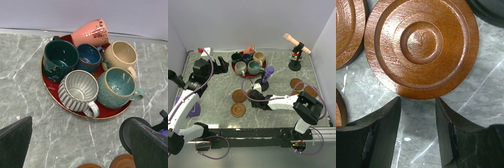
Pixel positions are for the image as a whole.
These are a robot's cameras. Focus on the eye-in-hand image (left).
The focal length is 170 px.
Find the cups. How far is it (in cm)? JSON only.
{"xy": [79, 89], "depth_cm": 47.1}
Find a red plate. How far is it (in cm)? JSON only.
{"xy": [106, 115], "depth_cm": 47.9}
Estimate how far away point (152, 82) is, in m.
0.612
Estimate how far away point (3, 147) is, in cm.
10.0
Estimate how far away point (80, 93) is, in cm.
47.0
